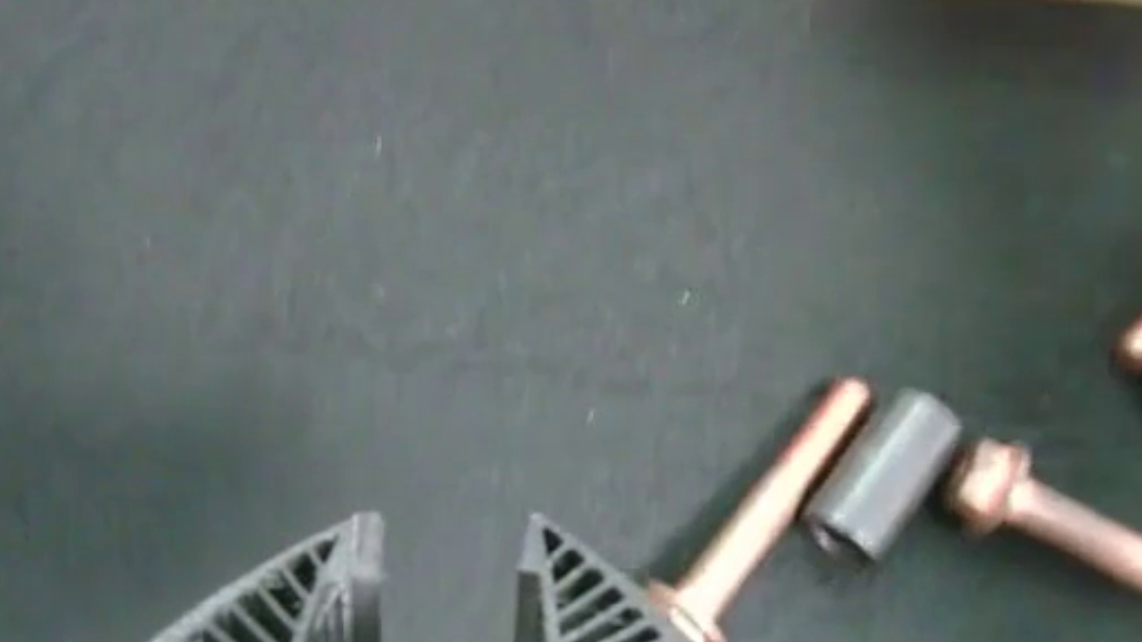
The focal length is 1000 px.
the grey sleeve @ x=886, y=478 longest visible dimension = 36 mm
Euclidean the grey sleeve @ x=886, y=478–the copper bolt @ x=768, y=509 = 24 mm
